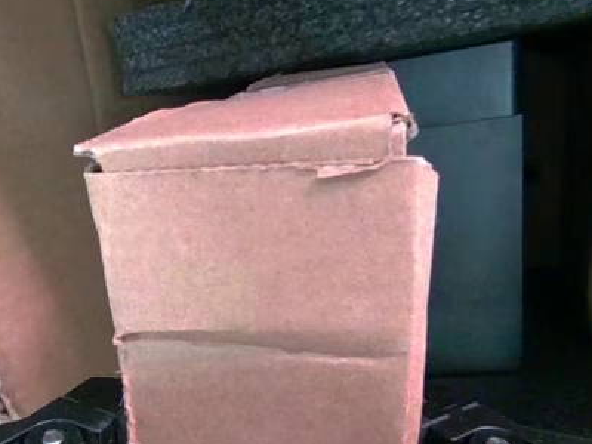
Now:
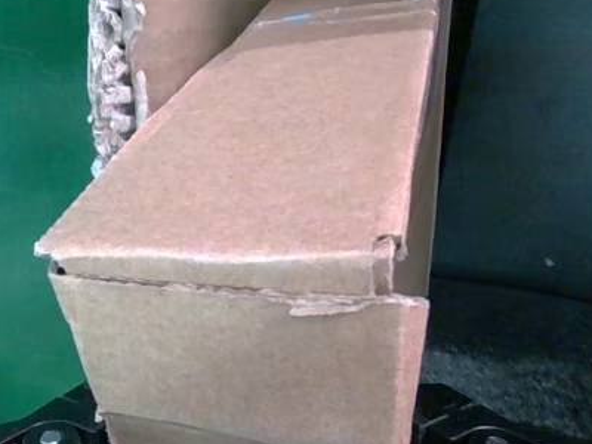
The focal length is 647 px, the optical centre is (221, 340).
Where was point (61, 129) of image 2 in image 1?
hidden
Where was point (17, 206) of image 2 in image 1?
out of view
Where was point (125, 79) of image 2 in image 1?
out of view
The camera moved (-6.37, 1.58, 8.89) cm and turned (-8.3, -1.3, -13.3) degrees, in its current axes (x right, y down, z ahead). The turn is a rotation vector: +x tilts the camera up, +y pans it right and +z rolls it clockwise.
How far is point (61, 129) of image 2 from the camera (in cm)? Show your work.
Match in image 1: hidden, so can't triangulate
Estimated depth ≈ 120.6 cm
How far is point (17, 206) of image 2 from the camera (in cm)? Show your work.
Match in image 1: out of view, so can't triangulate
Estimated depth ≈ 135.9 cm
